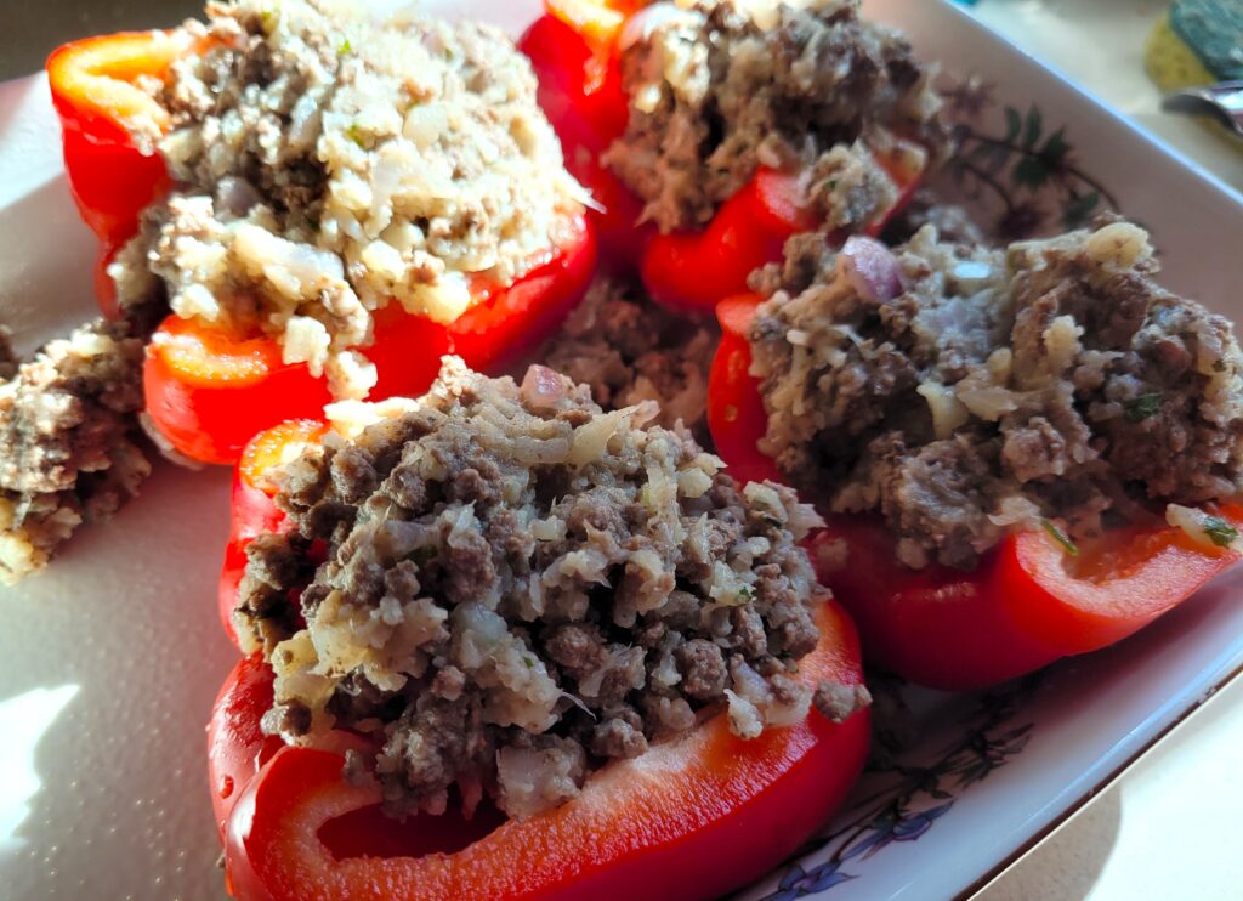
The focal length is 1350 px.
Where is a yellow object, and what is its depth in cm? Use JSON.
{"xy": [1173, 60], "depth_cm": 35.4}
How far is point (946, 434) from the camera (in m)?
0.199
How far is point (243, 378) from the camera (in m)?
0.210
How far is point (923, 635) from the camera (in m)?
0.203
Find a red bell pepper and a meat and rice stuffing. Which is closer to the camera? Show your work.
Red bell pepper: pixel (249, 367), depth ≈ 21.0 cm
Meat and rice stuffing: pixel (523, 591), depth ≈ 17.2 cm
Comparison: 17.2 < 21.0
Answer: meat and rice stuffing
